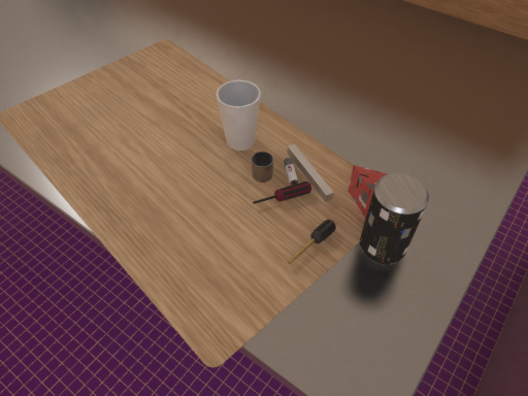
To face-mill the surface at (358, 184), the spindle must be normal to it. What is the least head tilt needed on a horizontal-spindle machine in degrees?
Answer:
1
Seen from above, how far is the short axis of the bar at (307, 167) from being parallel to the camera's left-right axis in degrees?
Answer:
27
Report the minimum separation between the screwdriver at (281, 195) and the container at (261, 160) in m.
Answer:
0.03
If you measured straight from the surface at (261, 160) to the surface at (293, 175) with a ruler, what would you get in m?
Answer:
0.06
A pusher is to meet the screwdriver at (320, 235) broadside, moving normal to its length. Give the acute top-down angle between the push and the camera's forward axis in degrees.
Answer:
45
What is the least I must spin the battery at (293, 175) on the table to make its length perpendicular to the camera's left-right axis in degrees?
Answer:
9
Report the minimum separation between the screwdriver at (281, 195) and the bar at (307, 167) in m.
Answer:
0.01
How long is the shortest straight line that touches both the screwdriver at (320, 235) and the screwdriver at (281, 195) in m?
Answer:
0.06
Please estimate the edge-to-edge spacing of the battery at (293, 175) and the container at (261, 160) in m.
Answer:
0.02
